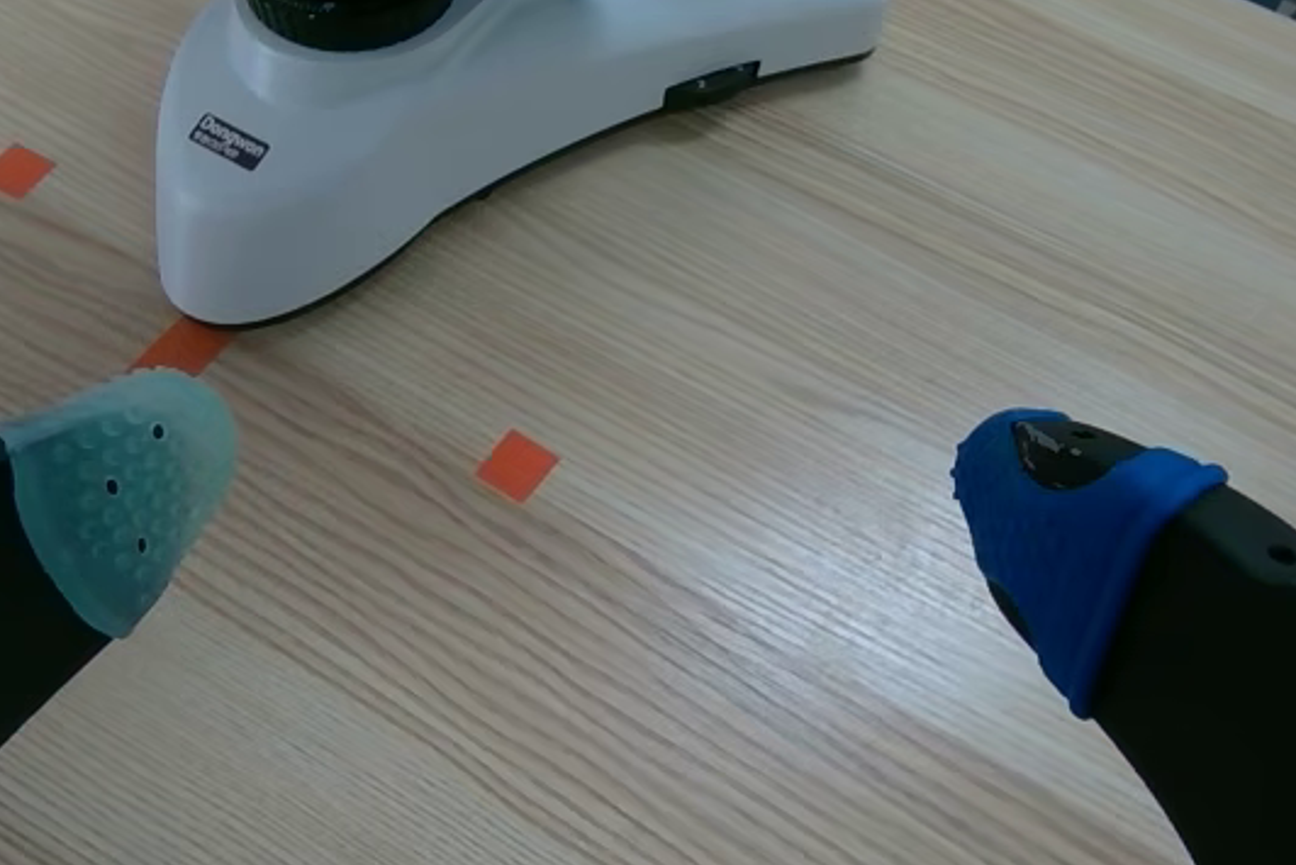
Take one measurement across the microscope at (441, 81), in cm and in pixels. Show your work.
Physical size: about 21.3 cm
Edge pixels: (166, 81), (761, 81)
Size in pixels = 761 - 166 = 595 px
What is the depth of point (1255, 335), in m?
0.360
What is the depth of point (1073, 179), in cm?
39.0
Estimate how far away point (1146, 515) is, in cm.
8.7
